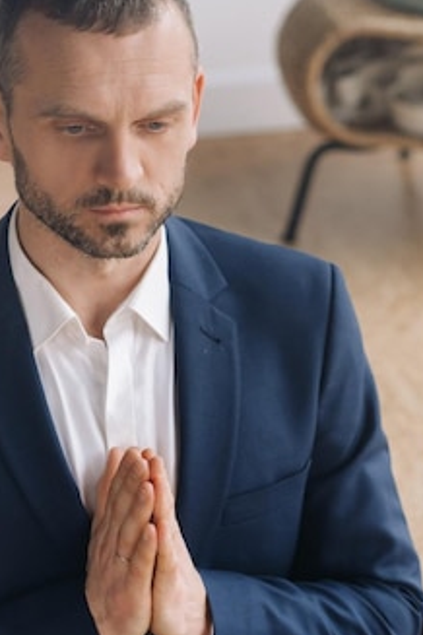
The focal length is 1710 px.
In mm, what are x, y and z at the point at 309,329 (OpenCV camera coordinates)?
(89, 11, 1554)

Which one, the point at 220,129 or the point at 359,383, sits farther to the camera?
the point at 220,129

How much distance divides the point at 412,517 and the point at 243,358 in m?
1.15

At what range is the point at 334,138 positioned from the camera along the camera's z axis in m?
3.49

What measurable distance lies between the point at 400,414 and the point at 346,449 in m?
1.33

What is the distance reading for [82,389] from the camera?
4.98 feet

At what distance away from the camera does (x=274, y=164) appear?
3996 millimetres

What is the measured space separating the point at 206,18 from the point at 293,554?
2644 mm

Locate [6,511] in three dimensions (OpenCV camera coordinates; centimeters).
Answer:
(-18, 17, 148)

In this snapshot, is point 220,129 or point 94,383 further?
point 220,129

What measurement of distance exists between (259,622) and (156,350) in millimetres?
258

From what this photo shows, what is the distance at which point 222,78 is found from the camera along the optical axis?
4.14m

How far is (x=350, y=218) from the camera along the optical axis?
3683 mm

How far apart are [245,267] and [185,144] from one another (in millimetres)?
187

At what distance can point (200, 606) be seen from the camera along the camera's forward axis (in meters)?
1.46

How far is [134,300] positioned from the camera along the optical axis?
1.50 meters

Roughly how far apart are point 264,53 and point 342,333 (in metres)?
2.68

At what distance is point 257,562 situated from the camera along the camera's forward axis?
1.57 meters

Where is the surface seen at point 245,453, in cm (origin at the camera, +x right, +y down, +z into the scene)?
(3, 12, 152)

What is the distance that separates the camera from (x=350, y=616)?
1.54 meters

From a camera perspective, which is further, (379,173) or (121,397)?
(379,173)
